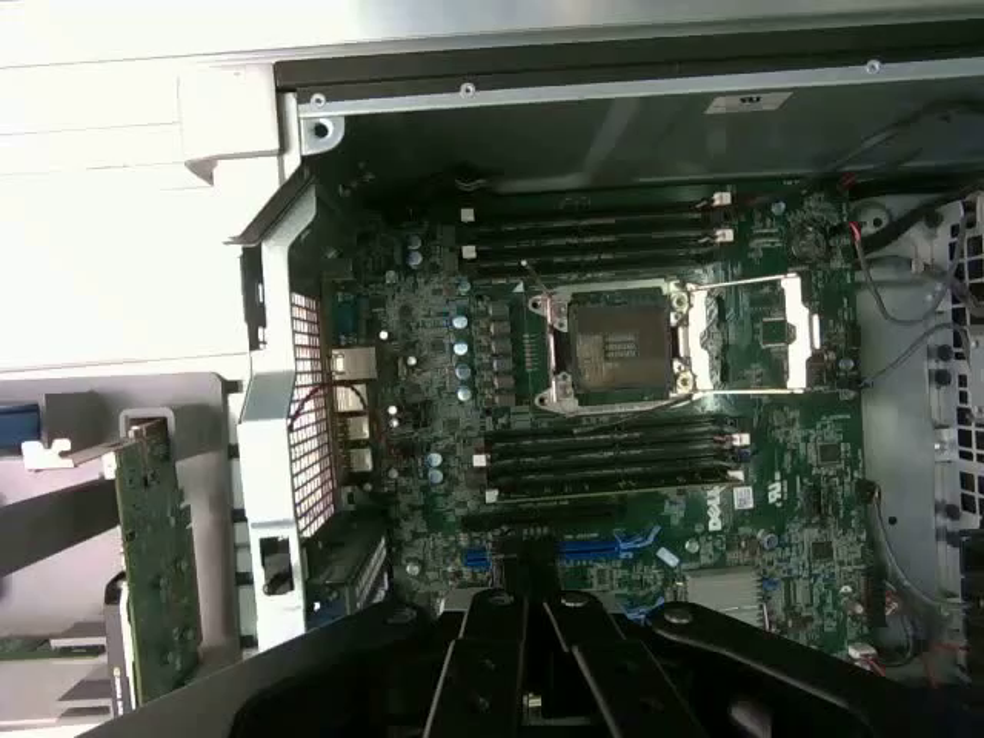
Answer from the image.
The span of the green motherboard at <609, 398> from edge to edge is 30.4 cm.
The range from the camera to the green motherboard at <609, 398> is 35.3 cm.
